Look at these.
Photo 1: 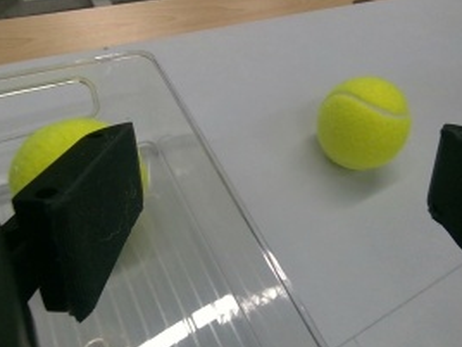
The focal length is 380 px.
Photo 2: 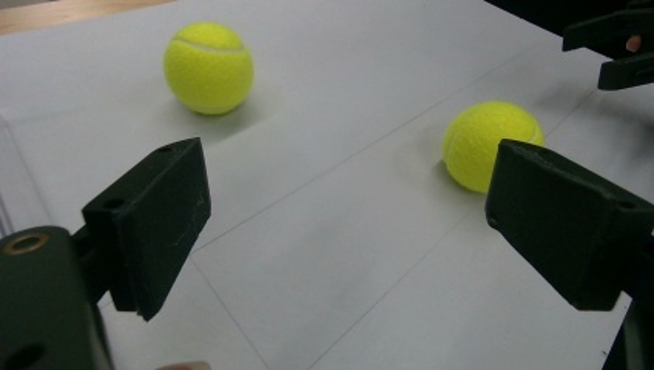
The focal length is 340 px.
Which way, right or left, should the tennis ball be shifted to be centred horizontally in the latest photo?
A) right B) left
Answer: A) right
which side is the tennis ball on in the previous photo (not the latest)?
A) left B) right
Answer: B) right
